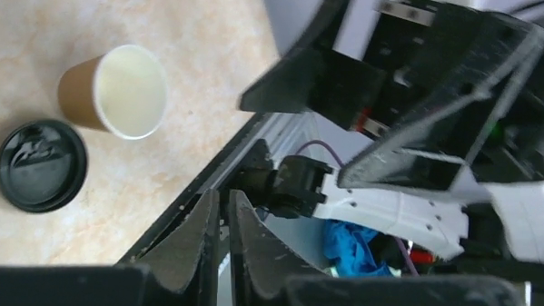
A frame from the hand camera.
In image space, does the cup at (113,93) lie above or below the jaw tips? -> In the camera image, the cup at (113,93) is above the jaw tips.
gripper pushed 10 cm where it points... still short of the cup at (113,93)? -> yes
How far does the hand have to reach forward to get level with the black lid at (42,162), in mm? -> Estimated 153 mm.
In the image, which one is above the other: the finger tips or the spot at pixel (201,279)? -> The finger tips appear above the spot at pixel (201,279) in the image.
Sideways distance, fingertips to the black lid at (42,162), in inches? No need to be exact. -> 7 in left, roughly.
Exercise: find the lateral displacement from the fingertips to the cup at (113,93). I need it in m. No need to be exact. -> I'd say 0.12 m left.
